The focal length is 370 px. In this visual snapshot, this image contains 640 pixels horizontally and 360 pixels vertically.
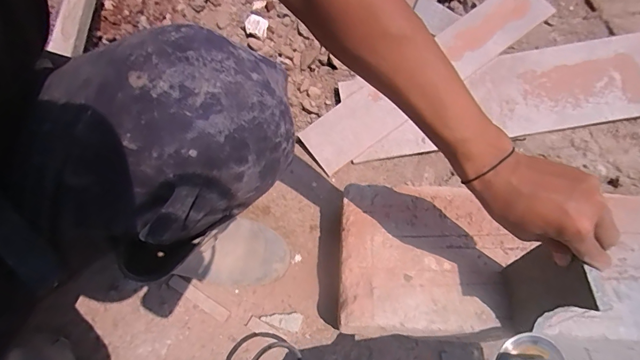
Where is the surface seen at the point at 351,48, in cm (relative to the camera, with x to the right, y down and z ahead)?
(2.6, -10.6, 29.7)

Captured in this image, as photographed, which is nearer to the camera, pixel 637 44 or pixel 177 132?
pixel 177 132

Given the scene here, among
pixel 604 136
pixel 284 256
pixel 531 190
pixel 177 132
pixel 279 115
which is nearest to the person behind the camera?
pixel 177 132

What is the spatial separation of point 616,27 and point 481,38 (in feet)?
1.176

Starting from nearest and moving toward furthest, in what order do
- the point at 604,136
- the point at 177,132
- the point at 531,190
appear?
the point at 177,132, the point at 531,190, the point at 604,136

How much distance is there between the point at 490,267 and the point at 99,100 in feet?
1.557

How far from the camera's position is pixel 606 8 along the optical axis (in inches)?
33.37

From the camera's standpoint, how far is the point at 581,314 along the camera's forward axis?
45.1 cm

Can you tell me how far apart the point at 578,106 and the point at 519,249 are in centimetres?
38.2

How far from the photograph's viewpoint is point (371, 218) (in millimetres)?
520

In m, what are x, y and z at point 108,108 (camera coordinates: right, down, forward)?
(-0.108, -0.037, 0.187)

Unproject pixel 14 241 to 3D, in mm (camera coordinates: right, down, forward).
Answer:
(-219, 44, 263)

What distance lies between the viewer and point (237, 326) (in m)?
0.540

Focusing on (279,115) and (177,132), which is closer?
(177,132)

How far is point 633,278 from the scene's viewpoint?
47.2 centimetres

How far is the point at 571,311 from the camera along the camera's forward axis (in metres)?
0.452

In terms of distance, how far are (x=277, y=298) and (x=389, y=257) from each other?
7.51 inches

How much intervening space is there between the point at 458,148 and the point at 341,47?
0.130 m

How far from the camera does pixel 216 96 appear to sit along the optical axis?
0.192 m

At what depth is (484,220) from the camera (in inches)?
20.23

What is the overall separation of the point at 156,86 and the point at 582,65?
81.7 cm

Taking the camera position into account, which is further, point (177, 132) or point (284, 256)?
point (284, 256)

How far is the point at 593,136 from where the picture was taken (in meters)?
0.690
